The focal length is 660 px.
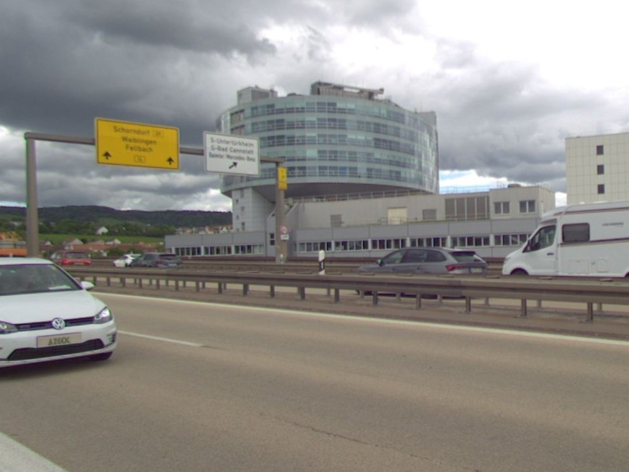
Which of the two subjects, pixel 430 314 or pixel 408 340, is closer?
pixel 408 340

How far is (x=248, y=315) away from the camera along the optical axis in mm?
14457

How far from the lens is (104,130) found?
37.8m

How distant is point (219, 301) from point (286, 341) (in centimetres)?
817

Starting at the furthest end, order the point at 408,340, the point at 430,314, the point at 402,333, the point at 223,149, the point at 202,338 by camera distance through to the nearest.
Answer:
1. the point at 223,149
2. the point at 430,314
3. the point at 202,338
4. the point at 402,333
5. the point at 408,340

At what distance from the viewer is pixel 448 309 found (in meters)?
13.1

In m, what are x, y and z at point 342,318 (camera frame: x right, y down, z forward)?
(0.58, 1.56, 12.98)

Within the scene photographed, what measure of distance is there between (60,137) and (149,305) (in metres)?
21.4

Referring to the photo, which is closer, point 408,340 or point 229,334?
point 408,340

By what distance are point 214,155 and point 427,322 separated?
1246 inches

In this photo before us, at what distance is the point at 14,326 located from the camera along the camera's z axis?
32.3 feet

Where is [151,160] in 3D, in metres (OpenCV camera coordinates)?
(-8.90, -4.07, 39.25)

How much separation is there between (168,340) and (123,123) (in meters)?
29.3

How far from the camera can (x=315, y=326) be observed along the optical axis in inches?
468

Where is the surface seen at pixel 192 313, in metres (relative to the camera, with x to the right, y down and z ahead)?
(-2.62, 1.68, 15.25)

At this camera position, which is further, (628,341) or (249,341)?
(249,341)

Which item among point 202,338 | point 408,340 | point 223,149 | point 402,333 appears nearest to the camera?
point 408,340

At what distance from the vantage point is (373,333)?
34.8 feet

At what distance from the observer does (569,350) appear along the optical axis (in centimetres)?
805

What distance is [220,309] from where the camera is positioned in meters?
16.2

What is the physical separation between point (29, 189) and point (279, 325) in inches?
1068

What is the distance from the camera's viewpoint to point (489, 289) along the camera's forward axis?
11763 millimetres

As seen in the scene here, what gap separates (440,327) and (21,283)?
6.66 meters
